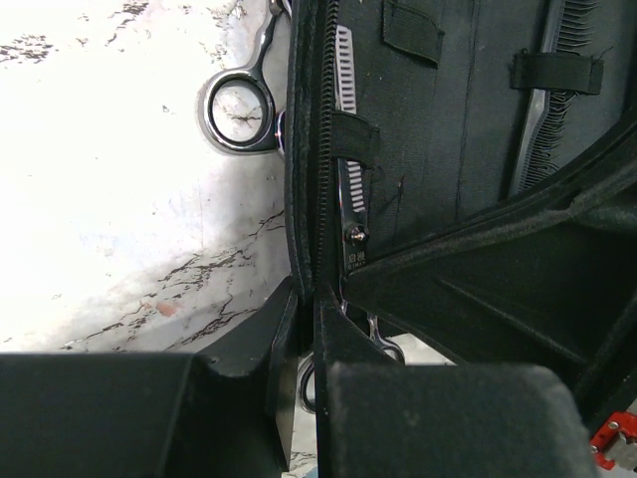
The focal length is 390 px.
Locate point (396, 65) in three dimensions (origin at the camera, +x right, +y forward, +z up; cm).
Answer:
(3.1, 16.0, 7.4)

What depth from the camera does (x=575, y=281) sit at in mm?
110

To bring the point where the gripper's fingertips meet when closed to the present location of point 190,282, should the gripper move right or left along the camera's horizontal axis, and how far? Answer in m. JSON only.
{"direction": "left", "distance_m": 0.038}

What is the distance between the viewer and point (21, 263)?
0.11 metres

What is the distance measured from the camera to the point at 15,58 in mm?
101

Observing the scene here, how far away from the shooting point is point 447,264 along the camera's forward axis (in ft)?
0.42

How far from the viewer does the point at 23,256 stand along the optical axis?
0.348 ft

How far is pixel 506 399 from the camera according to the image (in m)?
0.03

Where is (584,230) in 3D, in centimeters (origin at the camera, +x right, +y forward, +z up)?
(7.1, 10.4, 0.4)

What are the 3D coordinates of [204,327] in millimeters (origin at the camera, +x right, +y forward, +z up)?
(-41, 136, -29)

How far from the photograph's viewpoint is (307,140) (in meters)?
0.12

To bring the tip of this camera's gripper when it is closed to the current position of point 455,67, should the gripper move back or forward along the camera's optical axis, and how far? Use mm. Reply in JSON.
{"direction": "forward", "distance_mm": 28}

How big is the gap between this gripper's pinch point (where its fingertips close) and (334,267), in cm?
1.5

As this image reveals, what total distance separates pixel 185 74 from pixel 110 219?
0.05 m

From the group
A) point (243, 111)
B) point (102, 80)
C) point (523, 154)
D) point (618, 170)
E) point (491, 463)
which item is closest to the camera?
point (491, 463)

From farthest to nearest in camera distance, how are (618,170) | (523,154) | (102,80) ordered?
(523,154)
(102,80)
(618,170)

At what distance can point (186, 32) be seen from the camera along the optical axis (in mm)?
123

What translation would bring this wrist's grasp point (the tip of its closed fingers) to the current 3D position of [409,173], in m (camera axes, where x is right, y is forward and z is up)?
(0.045, 0.023, 0.050)

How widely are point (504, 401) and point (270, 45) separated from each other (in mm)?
139

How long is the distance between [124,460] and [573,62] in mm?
257

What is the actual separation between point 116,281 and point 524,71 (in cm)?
20.9

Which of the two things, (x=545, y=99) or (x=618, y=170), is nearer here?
(x=618, y=170)

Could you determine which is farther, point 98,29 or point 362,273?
point 362,273

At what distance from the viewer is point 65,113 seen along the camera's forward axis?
10.8cm

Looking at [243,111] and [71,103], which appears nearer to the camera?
[71,103]

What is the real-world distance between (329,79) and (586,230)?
8.7 cm
